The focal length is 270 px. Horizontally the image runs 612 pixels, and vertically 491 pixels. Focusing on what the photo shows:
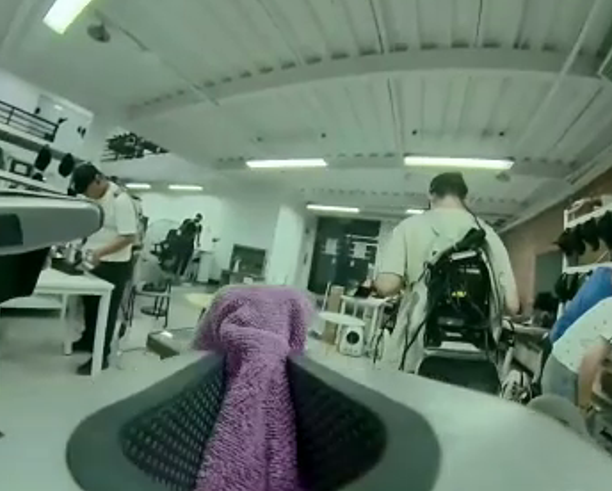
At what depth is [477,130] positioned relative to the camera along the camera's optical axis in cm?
284.6

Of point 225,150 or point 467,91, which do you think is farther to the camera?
point 225,150

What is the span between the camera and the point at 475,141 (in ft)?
10.10

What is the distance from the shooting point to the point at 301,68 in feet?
7.10

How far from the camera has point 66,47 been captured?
1.71m

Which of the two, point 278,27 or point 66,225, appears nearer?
point 66,225

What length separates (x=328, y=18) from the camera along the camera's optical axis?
163.0 centimetres

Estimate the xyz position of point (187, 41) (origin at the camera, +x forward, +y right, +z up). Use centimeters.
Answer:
(189.0, -102.1, 186.2)

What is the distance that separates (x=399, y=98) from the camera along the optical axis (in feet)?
8.40

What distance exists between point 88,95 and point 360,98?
3624 mm

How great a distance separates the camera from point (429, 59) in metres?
1.76

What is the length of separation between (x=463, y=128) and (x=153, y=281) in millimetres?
4413

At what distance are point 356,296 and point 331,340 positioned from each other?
2.620ft

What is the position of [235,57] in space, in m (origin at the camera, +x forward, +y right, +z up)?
(2.132, -0.614, 1.780)

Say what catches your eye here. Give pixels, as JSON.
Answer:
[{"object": "cloth", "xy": [244, 454]}]

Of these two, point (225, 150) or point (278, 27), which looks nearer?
point (278, 27)

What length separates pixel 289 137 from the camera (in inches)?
150.03

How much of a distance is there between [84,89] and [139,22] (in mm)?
1906
